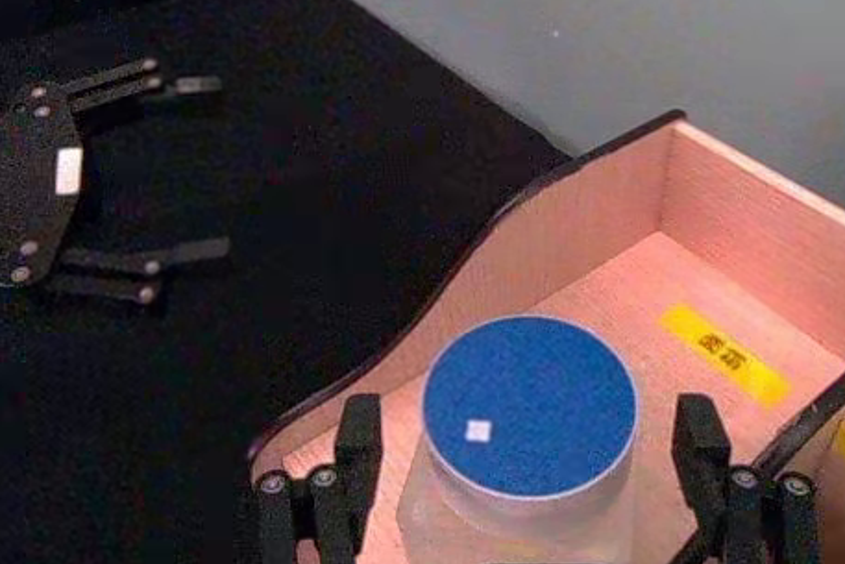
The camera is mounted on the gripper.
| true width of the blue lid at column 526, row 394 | 4.9 cm. |
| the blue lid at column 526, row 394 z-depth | 17.0 cm. |
